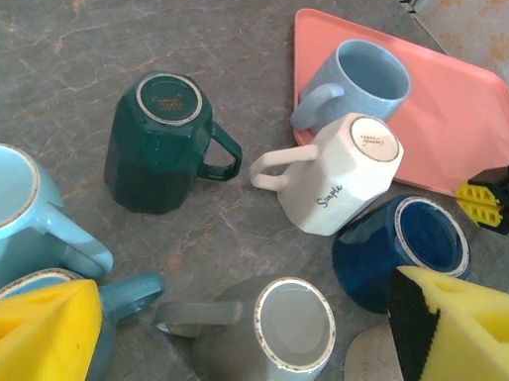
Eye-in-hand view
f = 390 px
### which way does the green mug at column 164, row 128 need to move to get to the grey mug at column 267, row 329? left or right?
right

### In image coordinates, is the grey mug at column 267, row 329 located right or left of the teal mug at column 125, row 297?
right

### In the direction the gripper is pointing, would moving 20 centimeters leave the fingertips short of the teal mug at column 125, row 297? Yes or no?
no

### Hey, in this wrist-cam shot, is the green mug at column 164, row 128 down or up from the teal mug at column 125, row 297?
up

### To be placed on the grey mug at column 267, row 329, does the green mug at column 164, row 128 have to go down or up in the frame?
down

